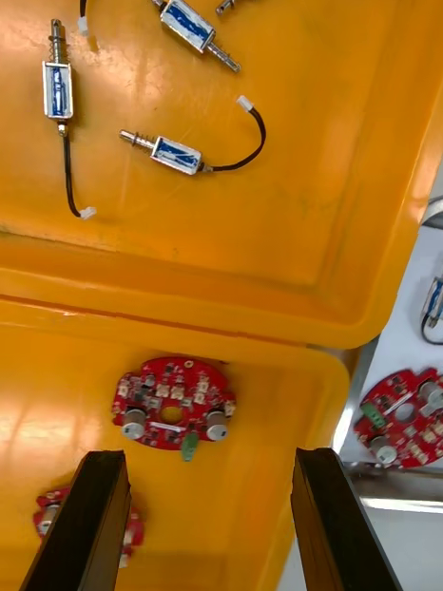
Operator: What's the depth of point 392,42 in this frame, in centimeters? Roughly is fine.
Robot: 24 centimeters
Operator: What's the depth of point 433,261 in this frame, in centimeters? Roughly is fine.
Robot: 29 centimeters
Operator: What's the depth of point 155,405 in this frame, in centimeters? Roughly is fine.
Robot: 29 centimeters
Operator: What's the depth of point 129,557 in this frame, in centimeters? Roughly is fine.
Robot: 33 centimeters
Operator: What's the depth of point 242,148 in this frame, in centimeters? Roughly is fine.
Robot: 25 centimeters
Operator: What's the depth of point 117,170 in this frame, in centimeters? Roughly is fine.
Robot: 24 centimeters
